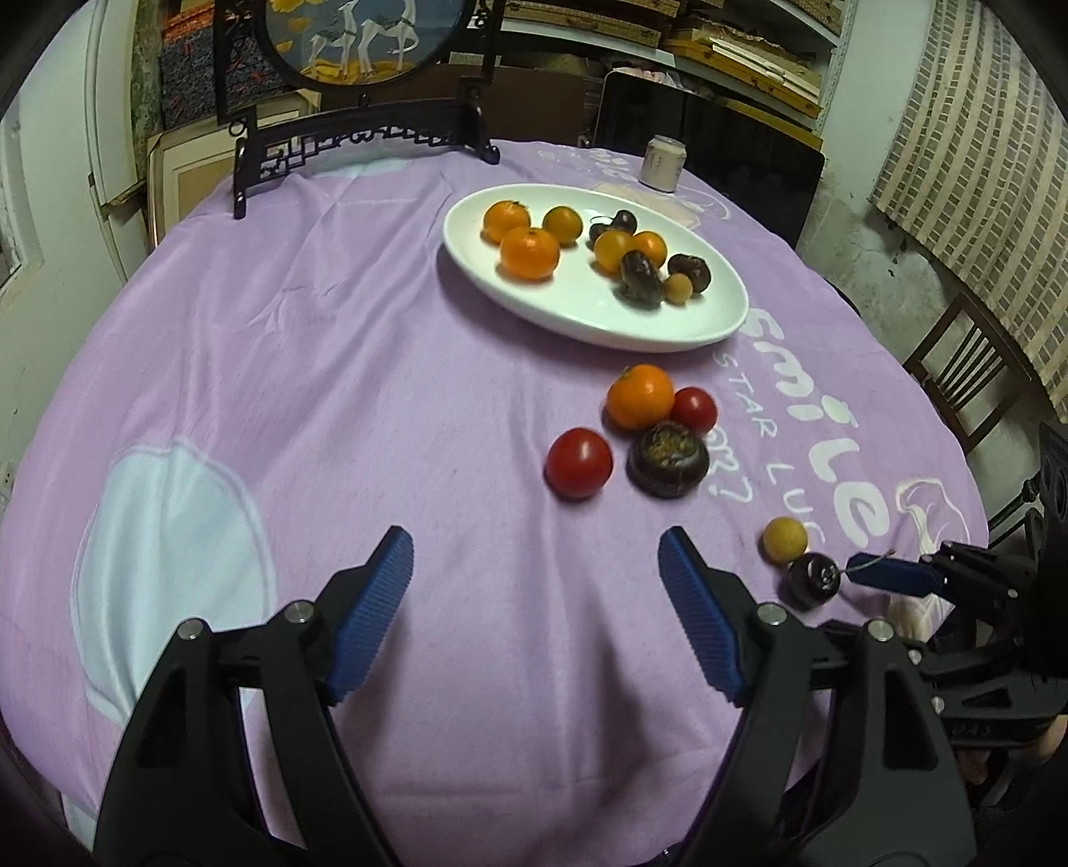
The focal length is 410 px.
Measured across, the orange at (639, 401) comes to 3.9 centimetres.
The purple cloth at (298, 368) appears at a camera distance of 21.2 centimetres.
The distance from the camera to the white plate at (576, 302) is 28.8 centimetres.
